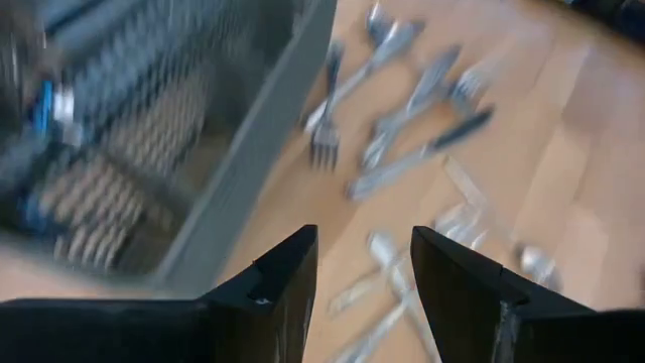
Prompt: When you look at this picture and think about how far things are from the camera, which would you say is nearer, the point at 567,159 or the point at 610,271? Reply in plain English.
Response: Comparing how far the point at 567,159 and the point at 610,271 are from the camera, the nearer is the point at 610,271.

Prompt: When you look at this picture and think about how far things are from the camera, which would you say is nearer, the point at 625,155 or the point at 555,268? Reply in plain English.
Response: Comparing how far the point at 625,155 and the point at 555,268 are from the camera, the nearer is the point at 555,268.

Prompt: The point at 329,180 to the point at 320,175, how far (cm)? Reply in plain English.
Response: A string stretched from the point at 329,180 to the point at 320,175 would measure 1.0 centimeters.

